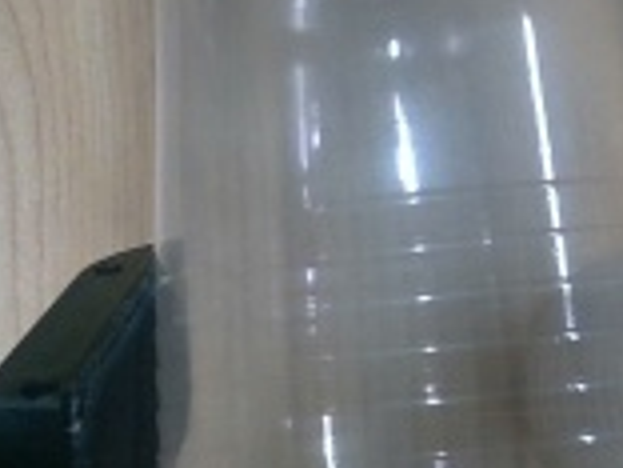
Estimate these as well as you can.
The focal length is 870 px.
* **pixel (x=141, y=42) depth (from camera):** 205 mm.
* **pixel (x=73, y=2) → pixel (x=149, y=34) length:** 18 mm.
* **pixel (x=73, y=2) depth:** 203 mm.
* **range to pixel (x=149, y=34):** 206 mm.
